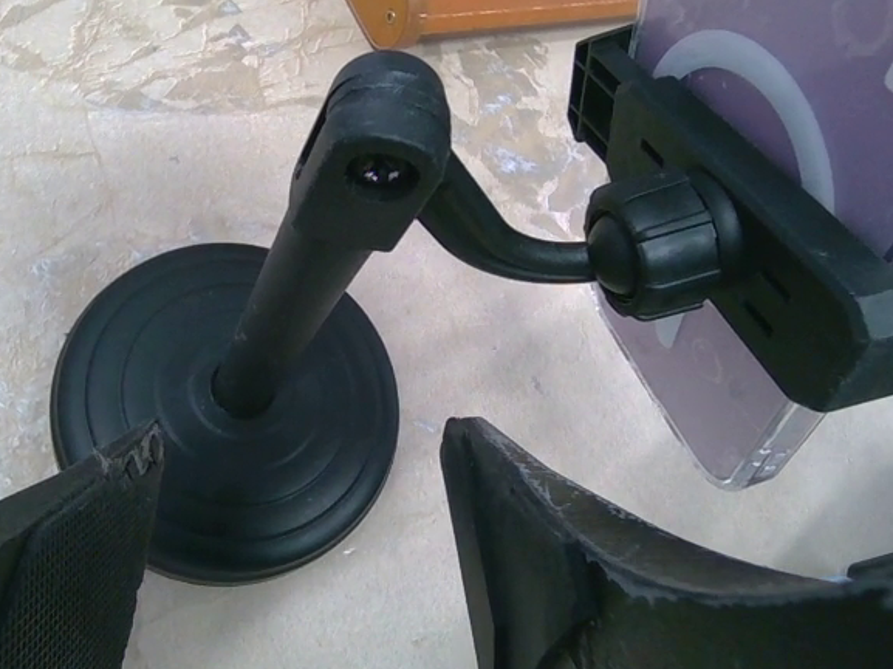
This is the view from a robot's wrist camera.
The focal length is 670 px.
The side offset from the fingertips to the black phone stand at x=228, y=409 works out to 1.2 in to the left.
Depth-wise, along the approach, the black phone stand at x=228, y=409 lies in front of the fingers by 1.4 in.
